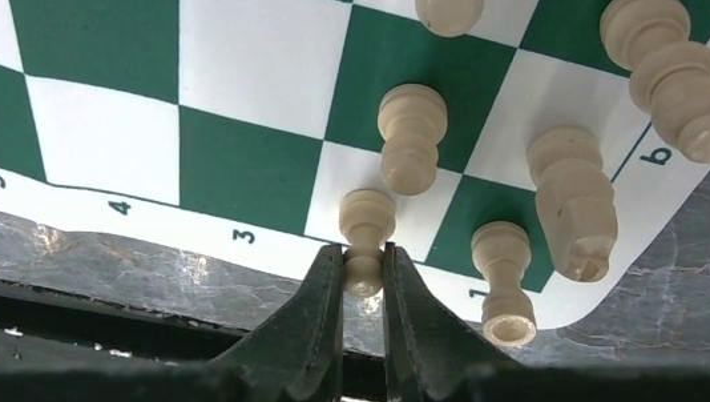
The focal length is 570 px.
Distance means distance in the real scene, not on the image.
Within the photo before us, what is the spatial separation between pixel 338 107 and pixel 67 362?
6.69 inches

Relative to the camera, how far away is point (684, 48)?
0.310 ft

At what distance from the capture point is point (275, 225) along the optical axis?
0.17 metres

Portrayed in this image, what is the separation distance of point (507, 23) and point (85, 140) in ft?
0.37

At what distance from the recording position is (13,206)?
17.7cm

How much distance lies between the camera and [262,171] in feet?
0.51

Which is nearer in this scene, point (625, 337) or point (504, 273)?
point (504, 273)

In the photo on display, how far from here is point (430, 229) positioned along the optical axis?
0.535 feet

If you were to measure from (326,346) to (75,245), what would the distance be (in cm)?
13.4

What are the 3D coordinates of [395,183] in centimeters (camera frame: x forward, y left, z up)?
(12.2, -0.9, 0.4)

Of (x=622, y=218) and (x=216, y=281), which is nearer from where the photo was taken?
(x=622, y=218)

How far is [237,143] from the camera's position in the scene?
15.0 cm

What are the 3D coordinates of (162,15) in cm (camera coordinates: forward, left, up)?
(12.7, 4.3, 4.1)

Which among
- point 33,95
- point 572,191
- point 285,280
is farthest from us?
point 285,280

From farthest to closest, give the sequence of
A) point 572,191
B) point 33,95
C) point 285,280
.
point 285,280, point 33,95, point 572,191

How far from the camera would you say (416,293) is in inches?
4.25

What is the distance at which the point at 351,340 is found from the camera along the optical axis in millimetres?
208

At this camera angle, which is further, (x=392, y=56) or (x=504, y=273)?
(x=504, y=273)

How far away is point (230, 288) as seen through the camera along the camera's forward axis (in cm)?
19.5

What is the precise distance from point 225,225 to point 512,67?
0.308 ft

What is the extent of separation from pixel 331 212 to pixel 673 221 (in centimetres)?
9.4

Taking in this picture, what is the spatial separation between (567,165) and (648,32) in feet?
0.11

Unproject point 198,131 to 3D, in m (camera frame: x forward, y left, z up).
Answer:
(0.148, 0.040, 0.018)
